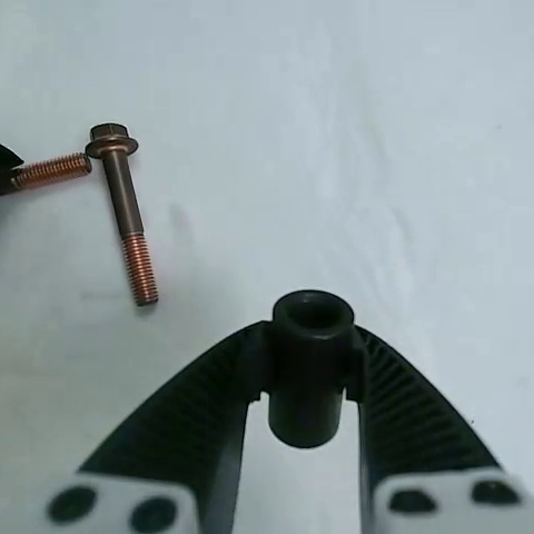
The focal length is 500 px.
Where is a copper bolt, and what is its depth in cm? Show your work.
Pixel: (110, 145)
Endpoints: (104, 124), (155, 280)
Size in pixels = sqrt((155 - 104)**2 + (280 - 124)**2) = 164 px
Real size ~ 6.3 cm
Distance from the camera = focal length * real size / size in pixels = 500 * 6.3 / 164 = 19.2 cm
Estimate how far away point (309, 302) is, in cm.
13.1
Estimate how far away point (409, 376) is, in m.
0.113
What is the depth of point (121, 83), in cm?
21.1
